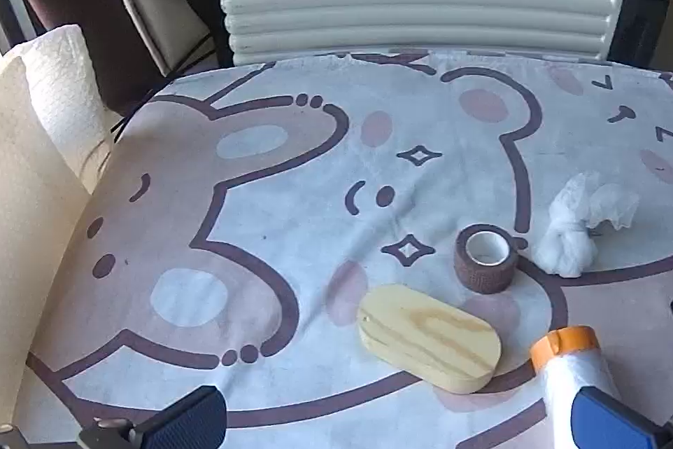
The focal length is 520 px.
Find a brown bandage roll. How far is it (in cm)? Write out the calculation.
Position in the image: (487, 256)
Endpoints: (486, 224), (486, 293)
Size in pixels = 293 - 224 = 69 px
Real size: about 4.9 cm
Depth = focal length * real size / size in pixels = 520 * 4.9 / 69 = 36.9 cm
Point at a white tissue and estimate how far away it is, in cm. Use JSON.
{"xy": [583, 202], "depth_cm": 35.0}
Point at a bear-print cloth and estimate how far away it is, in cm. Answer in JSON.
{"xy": [253, 199], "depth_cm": 41.8}
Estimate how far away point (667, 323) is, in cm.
34.4
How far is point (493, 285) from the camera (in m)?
0.354
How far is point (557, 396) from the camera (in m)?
0.283
